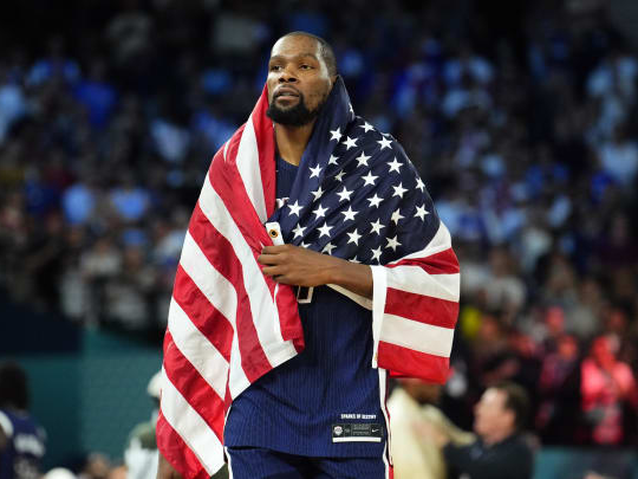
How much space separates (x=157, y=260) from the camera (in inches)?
1070

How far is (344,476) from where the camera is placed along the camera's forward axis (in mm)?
8071

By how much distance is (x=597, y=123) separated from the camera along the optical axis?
114 ft

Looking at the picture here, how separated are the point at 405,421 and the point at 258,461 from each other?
7.69 metres

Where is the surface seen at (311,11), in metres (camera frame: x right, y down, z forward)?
(-0.10, -3.05, 37.81)

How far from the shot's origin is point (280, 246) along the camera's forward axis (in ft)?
26.9

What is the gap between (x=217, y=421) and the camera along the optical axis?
8788 millimetres

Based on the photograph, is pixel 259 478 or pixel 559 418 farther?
pixel 559 418

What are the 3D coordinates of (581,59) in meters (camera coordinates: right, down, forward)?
(3.45, -2.36, 37.17)

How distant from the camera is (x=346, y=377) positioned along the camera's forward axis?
27.1ft

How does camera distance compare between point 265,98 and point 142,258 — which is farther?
point 142,258

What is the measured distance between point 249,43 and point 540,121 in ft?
13.1

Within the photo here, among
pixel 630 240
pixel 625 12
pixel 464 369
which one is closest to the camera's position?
pixel 464 369

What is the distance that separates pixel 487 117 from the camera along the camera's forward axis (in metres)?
34.4

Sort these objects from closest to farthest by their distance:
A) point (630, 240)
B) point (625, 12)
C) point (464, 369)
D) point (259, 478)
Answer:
1. point (259, 478)
2. point (464, 369)
3. point (630, 240)
4. point (625, 12)

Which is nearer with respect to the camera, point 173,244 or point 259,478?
point 259,478

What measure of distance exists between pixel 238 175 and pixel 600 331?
727 inches

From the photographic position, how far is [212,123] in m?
33.1

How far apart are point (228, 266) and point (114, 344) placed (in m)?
17.8

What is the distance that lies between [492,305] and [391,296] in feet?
62.7

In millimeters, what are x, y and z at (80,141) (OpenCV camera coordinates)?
(-2660, -1096, 31615)

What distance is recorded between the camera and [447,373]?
881 centimetres

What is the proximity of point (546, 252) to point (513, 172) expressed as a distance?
2.52 meters
